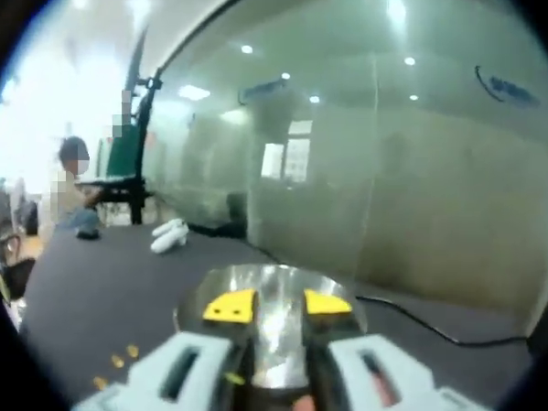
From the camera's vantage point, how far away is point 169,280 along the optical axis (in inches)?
13.23

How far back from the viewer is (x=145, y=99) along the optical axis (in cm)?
67.0

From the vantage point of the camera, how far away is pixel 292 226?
1.889 ft

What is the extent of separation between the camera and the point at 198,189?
93.9 cm

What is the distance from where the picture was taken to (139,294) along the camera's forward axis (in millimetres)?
262

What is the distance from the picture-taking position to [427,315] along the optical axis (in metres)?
0.231

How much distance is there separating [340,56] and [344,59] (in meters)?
0.020

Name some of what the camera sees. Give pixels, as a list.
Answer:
- shiny stainless steel bowl [269,297]

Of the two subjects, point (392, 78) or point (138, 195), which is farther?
point (138, 195)

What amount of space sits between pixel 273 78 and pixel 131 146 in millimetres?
687

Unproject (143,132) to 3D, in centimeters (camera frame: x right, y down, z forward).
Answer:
(-62.9, -34.5, 71.5)

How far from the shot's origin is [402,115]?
333 millimetres

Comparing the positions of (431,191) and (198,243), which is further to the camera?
(198,243)

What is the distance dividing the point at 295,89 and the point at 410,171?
1.345ft

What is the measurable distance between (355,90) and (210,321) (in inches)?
21.00

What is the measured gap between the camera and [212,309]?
3.22 inches

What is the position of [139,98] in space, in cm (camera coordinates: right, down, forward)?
(-63.1, -49.2, 62.6)

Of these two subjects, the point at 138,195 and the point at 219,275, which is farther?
the point at 138,195
